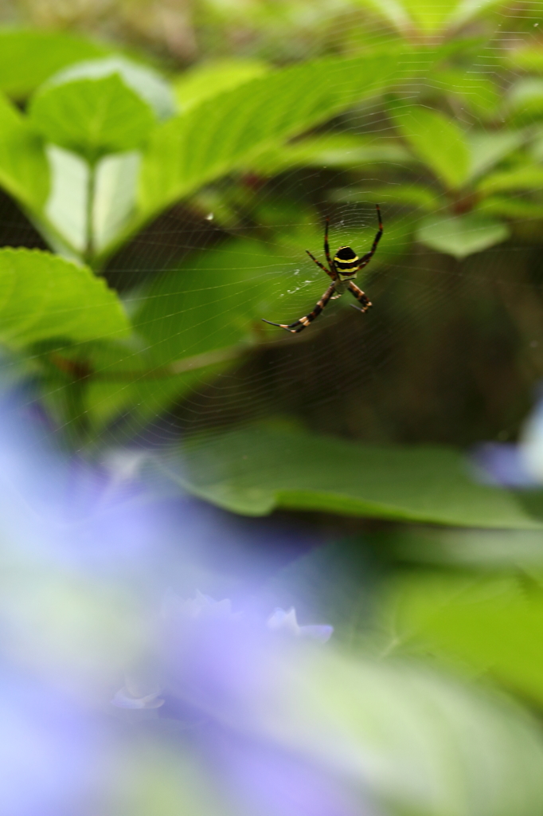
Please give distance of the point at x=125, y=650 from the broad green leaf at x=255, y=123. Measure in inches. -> 8.6
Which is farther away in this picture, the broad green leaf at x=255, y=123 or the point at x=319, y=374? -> point at x=319, y=374
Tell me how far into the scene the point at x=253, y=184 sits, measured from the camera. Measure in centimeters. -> 53.8
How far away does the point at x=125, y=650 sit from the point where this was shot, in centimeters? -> 30.2
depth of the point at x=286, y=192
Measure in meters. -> 0.529
